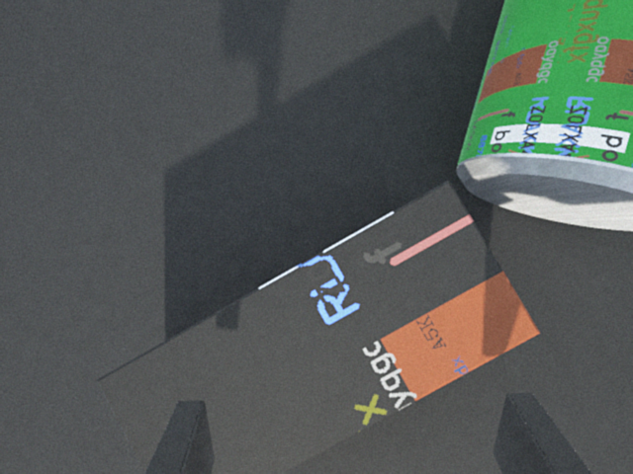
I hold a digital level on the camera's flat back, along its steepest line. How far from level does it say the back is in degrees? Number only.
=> 4
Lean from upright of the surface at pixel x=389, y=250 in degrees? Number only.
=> 90
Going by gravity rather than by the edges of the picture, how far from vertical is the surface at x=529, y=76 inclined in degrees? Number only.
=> 36
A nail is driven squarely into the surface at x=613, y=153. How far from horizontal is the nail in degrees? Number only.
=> 78
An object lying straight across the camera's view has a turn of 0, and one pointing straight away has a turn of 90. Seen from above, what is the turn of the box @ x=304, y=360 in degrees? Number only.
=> 30
